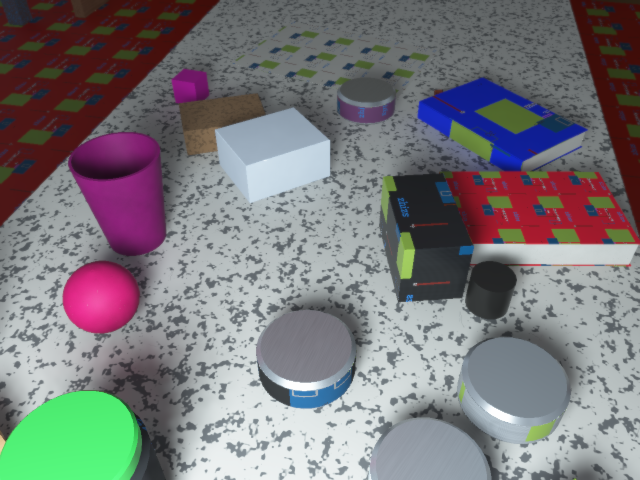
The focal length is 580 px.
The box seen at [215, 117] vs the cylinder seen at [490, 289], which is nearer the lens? cylinder
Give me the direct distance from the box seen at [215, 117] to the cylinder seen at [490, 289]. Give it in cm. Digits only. 43.4
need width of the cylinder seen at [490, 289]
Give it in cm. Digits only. 3.9
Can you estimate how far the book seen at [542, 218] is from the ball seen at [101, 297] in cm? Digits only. 44.7
